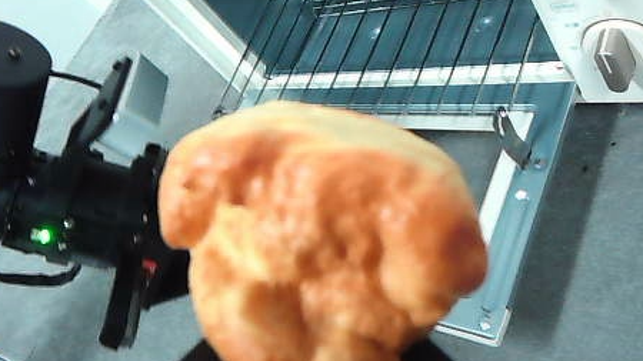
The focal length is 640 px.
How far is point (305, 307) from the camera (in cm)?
8.6
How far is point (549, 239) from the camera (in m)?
0.380
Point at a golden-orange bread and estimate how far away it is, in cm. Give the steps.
Position in the image: (326, 224)
Opposite edges: (166, 164), (427, 332)
Span in pixels = sqrt((427 - 166)**2 + (332 - 164)**2) = 310 px
Actual span ~ 4.4 cm
Depth = focal length * actual span / span in pixels = 640 * 4.4 / 310 = 9.1 cm
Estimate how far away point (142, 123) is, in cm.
35.1
